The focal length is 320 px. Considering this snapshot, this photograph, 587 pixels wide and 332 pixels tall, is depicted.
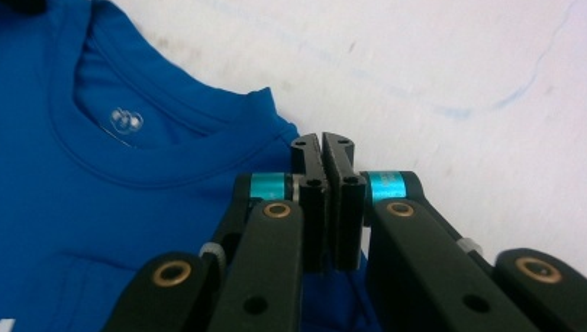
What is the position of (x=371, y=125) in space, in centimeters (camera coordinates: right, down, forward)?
(3.3, -1.7, 13.4)

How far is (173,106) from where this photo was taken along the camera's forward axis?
138 mm

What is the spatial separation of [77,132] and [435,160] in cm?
15.0

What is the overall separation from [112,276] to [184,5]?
0.506ft

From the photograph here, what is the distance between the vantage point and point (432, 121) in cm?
13.3

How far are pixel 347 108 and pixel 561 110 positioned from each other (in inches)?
3.41

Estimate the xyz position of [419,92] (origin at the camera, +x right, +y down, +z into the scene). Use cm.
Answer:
(5.6, -3.3, 14.0)

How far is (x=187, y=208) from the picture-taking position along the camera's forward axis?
10.7cm

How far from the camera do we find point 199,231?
0.337ft

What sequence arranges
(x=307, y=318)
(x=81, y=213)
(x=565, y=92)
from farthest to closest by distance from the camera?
(x=565, y=92), (x=81, y=213), (x=307, y=318)

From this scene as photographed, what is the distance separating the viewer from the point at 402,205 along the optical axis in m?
0.075

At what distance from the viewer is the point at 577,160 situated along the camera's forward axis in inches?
4.71

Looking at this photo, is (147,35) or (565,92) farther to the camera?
(147,35)

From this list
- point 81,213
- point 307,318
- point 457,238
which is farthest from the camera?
point 81,213

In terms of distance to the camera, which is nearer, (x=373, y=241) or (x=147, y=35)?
(x=373, y=241)

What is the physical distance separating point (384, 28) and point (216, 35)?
8.8 cm

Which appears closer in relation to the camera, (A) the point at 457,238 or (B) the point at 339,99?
(A) the point at 457,238

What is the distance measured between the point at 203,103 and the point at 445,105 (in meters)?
0.105

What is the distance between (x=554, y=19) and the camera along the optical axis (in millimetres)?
153

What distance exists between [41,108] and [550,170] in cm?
22.0

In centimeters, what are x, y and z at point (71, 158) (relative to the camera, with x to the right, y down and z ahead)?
(-9.0, -0.3, 12.6)

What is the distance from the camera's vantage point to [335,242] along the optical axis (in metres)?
0.086

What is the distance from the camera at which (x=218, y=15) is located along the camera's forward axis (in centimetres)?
17.5
